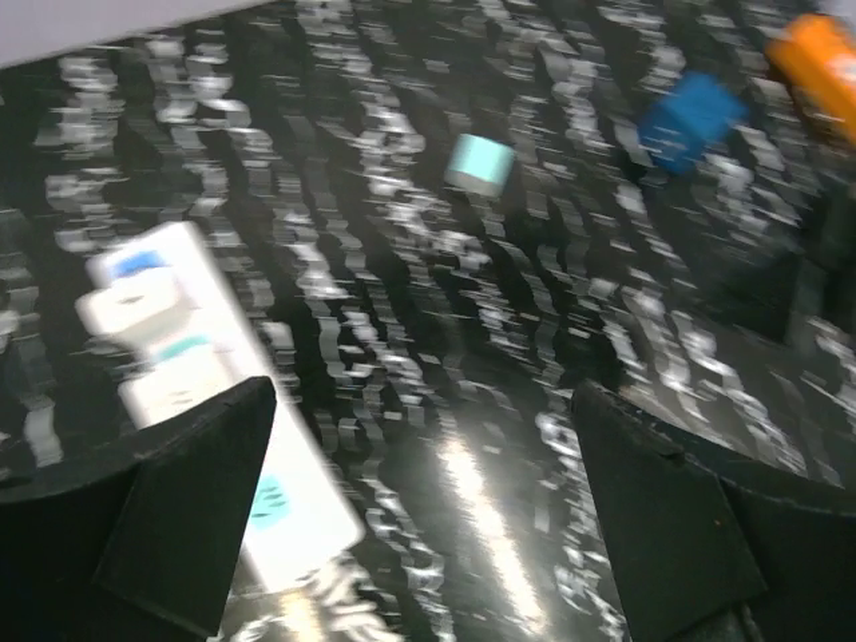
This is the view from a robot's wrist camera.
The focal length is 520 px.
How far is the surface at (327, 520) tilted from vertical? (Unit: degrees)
86

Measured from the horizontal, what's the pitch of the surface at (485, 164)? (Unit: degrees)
2

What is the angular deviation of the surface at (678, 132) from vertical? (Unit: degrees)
2

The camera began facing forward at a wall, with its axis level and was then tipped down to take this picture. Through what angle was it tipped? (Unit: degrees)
74

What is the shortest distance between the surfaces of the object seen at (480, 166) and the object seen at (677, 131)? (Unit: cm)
13.3

